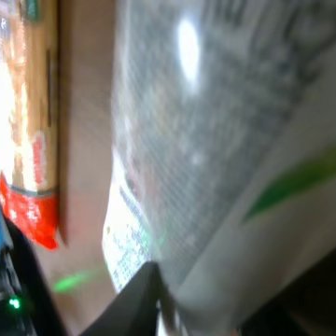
what is distance of the tube seen at (210, 140) to the camera
Reply in plain English.
It's about 9.1 centimetres away.

From this vantage point, how far off is the surface at (151, 89)? Reply in plain English.
It's roughly 11.6 centimetres from the lens.

Give the depth of the surface at (63, 119) relative to the camera. Reply in plain English.
About 21.9 centimetres.

Tell me how far into the scene the surface at (299, 172) sits, measured from the camera. Reply in plain English.
That's 6.8 centimetres.

What's the z-distance of the surface at (10, 314) from the camera? Reply in plain English.
That's 41.2 centimetres.

What is the distance between the camera and the surface at (270, 149)? Reply in plain English.
Maybe 7.4 centimetres.

From this vantage point, how far off is the surface at (321, 90)? Reply in plain English.
I'd say 6.1 centimetres.

